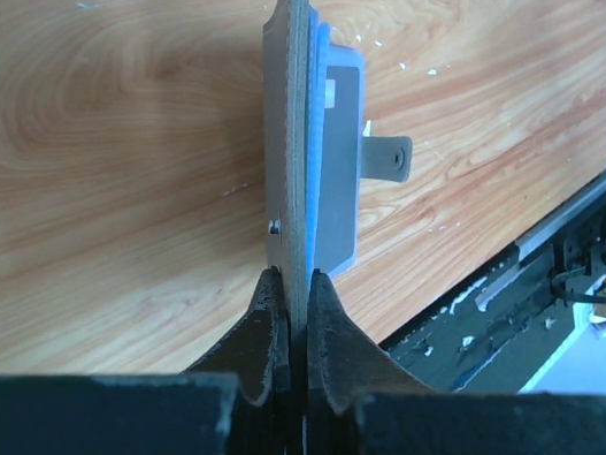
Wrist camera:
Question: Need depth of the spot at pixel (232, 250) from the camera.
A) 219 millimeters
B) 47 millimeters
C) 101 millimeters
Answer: A)

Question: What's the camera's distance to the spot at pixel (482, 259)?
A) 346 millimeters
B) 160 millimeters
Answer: A)

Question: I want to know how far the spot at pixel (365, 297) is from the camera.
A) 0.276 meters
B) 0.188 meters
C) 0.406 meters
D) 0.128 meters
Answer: A)

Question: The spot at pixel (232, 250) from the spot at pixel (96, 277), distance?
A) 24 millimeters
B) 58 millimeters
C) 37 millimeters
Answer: B)

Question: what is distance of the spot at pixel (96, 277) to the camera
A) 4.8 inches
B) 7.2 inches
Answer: B)

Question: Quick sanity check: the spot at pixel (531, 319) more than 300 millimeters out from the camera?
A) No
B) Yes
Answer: B)

